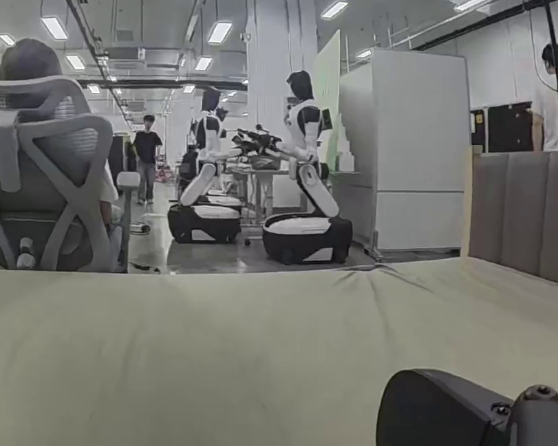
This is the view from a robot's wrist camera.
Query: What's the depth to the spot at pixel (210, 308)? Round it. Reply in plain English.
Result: Maybe 80 centimeters.
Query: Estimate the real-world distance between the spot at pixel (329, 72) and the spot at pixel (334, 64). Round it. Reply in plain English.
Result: Roughly 13 centimeters.
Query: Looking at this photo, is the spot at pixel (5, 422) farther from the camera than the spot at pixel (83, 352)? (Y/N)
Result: N
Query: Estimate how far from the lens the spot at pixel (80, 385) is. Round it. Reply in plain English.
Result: The camera is 45 centimeters from the spot at pixel (80, 385).
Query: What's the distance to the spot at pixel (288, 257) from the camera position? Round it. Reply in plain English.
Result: I'd say 305 centimeters.
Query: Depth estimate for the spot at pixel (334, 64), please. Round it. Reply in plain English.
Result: The spot at pixel (334, 64) sits about 371 centimeters away.
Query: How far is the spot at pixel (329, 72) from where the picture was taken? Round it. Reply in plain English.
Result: Around 383 centimeters.
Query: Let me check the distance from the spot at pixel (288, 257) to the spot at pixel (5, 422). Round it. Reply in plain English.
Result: Approximately 275 centimeters.
